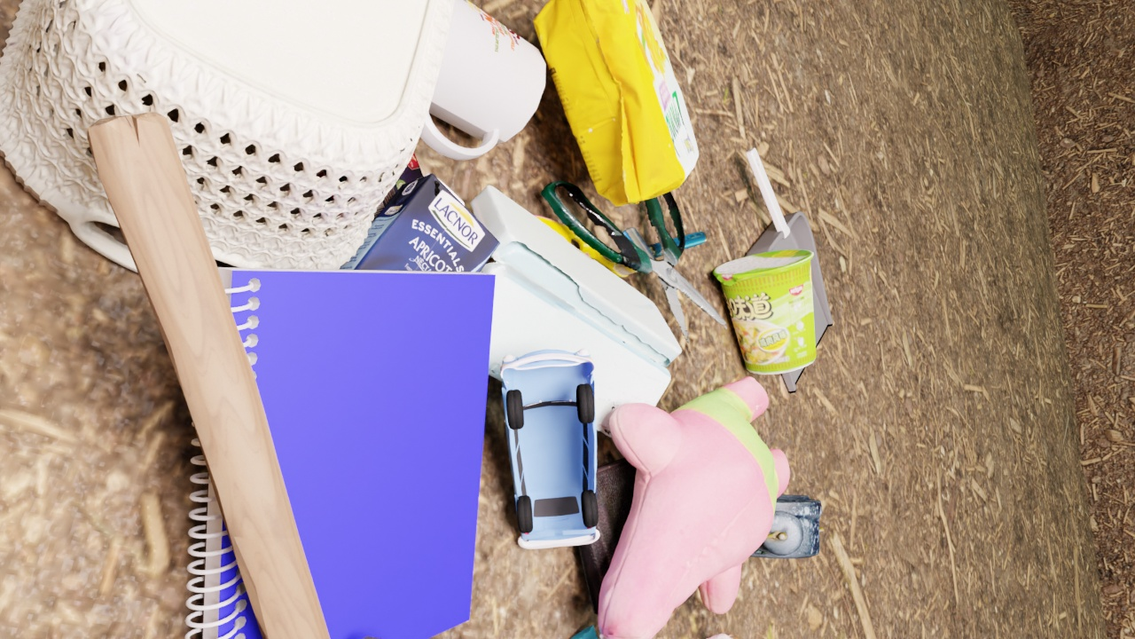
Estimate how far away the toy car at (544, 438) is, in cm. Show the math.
Opposite edges: (545, 351), (554, 548)
Real size ≈ 12.6 cm
Size in pixels = √((554 − 545)² + (548 − 351)²) = 197 px
Focal length ≈ 810 px
Depth = focal length × real size ÷ size in pixels = 810 × 12.6 ÷ 197 = 51.8 cm
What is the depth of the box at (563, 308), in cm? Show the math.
Opposite edges: (471, 201), (679, 353)
Real size ≈ 18.4 cm
Size in pixels = √((679 − 471)² + (353 − 201)²) = 258 px
Depth = focal length × real size ÷ size in pixels = 810 × 18.4 ÷ 258 = 57.8 cm
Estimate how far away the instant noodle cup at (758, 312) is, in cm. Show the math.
Opposite edges: (765, 252), (765, 375)
Real size ≈ 12.3 cm
Size in pixels = 375 − 252 = 123 px
Depth = focal length × real size ÷ size in pixels = 810 × 12.3 ÷ 123 = 81.0 cm
